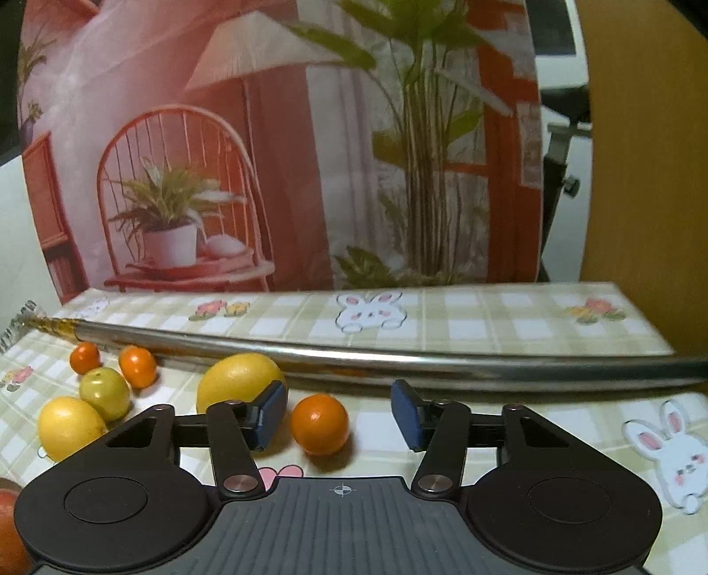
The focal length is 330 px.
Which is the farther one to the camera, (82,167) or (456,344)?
(82,167)

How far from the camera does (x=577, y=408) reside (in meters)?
0.18

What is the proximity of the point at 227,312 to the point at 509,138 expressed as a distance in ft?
1.67

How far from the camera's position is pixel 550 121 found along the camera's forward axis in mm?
579

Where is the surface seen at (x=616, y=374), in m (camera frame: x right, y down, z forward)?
(0.204, 0.047, 0.177)

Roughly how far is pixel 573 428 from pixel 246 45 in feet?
2.18

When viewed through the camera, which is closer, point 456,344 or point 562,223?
point 456,344

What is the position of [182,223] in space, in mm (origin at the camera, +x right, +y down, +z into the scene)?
(-317, -174, 600)

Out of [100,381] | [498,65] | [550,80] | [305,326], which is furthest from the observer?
[550,80]

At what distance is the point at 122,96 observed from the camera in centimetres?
46.4

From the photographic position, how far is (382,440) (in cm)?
19.9

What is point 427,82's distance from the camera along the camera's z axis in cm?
42.2

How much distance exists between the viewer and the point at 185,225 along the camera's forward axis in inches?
23.69

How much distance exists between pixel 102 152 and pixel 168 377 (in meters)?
0.60

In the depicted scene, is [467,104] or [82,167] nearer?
[467,104]

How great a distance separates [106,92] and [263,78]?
0.38m

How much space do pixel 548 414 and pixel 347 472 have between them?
14.2 cm

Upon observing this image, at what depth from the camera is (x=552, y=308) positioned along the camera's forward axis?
0.31 m

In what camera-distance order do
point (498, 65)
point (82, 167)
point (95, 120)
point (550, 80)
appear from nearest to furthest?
1. point (498, 65)
2. point (95, 120)
3. point (82, 167)
4. point (550, 80)

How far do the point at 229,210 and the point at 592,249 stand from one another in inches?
24.02

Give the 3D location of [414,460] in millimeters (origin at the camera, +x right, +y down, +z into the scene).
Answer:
(45, 90, 182)

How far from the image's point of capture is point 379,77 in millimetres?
430

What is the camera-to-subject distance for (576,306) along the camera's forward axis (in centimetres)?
29.9
